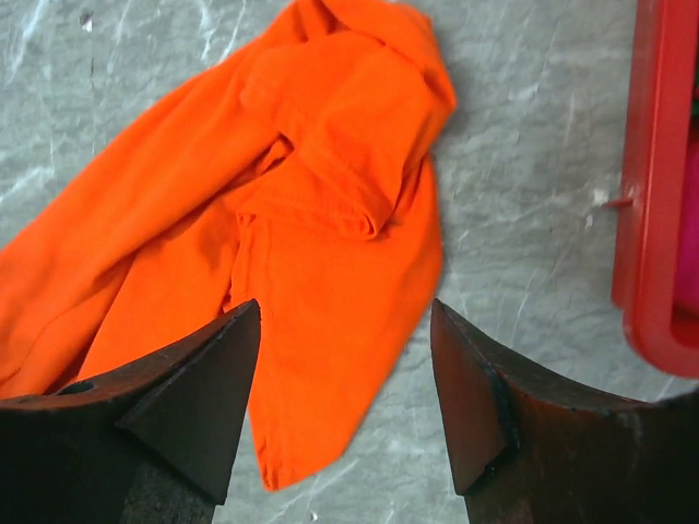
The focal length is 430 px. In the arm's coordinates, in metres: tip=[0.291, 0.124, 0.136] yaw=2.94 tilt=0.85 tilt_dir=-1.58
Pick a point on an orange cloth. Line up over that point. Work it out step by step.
Orange cloth: at (275, 182)
Spot straight below the gripper: (390, 283)
Error right in the image: about -0.074 m
Error up in the image: about 0.061 m
Image right, in the arm's axes = (cos(yaw), sin(yaw)) = (cos(2.94), sin(2.94)) = (-0.980, 0.200)
Image up, in the arm's axes = (-sin(yaw), cos(yaw)) = (-0.200, -0.980)
Move = error right * image right + error up * image up = -0.074 * (-0.980, 0.200) + 0.061 * (-0.200, -0.980) = (0.060, -0.075) m
Goal = tip + move = (0.291, 0.124) + (0.060, -0.075) = (0.351, 0.049) m
Length of the move = sqrt(0.060^2 + (-0.075)^2) = 0.096 m
Already lined up (within 0.02 m)? 0.096 >= 0.02, so no
